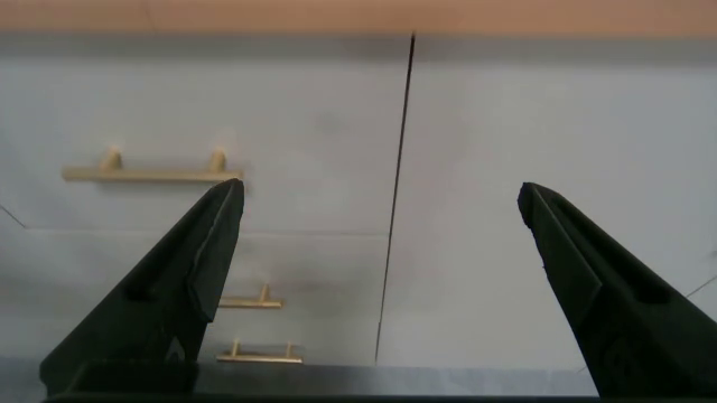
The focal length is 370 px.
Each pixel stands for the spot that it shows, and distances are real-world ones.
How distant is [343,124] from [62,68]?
21.4 centimetres

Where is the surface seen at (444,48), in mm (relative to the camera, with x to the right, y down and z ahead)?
(64, -111, 265)

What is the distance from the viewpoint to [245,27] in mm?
231

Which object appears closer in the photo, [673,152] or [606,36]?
[606,36]

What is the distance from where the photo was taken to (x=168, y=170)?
354 millimetres

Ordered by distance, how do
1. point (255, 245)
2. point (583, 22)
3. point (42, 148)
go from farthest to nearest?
1. point (255, 245)
2. point (42, 148)
3. point (583, 22)

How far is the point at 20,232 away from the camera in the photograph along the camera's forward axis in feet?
1.452

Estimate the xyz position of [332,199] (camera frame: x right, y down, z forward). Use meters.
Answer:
(-0.027, 0.000, 0.408)

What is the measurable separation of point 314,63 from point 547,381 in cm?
87.8

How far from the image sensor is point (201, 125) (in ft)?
1.036

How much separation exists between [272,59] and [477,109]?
6.82 inches

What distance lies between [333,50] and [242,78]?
74 mm

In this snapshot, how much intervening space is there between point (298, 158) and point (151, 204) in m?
0.183

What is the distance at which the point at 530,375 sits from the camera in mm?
819

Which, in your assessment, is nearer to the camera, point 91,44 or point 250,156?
point 91,44

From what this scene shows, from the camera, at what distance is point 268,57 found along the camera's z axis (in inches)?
10.50

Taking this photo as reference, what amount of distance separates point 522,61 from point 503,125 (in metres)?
0.067

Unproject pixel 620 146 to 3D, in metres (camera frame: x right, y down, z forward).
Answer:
(0.254, -0.052, 0.349)

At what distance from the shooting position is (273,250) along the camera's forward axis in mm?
488

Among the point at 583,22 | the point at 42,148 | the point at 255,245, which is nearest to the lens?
the point at 583,22

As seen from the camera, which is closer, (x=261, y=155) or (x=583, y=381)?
(x=261, y=155)

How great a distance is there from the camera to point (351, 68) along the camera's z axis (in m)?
0.276

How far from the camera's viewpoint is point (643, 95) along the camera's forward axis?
30.0 centimetres
